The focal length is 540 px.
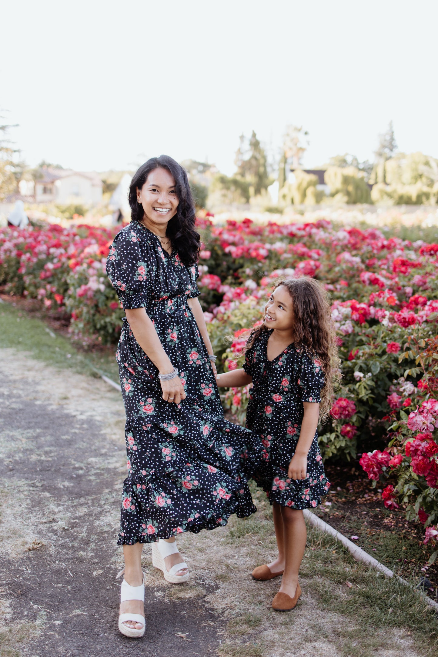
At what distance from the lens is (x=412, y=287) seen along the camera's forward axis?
4.29m

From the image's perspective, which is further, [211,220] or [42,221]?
[42,221]

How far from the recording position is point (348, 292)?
4309 mm

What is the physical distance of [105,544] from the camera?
2.64 meters

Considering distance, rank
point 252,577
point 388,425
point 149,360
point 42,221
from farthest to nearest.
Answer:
1. point 42,221
2. point 388,425
3. point 252,577
4. point 149,360

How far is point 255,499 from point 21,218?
975cm

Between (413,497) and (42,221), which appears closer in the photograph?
(413,497)

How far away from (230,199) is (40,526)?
37093mm

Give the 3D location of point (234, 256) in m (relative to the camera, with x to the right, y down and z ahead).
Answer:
(0.17, -0.80, 5.96)

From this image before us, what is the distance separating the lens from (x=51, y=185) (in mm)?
62531

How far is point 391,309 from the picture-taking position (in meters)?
3.87

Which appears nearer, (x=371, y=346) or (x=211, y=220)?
(x=371, y=346)

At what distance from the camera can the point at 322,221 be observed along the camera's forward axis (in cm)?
692

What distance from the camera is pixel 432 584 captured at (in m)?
2.32

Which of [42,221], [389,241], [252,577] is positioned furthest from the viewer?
[42,221]

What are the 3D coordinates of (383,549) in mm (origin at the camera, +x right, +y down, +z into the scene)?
(788, 1059, 2590)

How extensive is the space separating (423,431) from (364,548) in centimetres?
74

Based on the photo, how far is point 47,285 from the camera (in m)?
8.13

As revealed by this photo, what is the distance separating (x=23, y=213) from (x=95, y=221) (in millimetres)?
5825

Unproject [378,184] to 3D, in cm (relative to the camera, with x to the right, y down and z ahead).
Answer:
(939, -850, 3186)

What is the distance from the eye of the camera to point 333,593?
2.26 metres

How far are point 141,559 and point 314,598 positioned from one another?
2.51 ft

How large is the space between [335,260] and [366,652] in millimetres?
4051
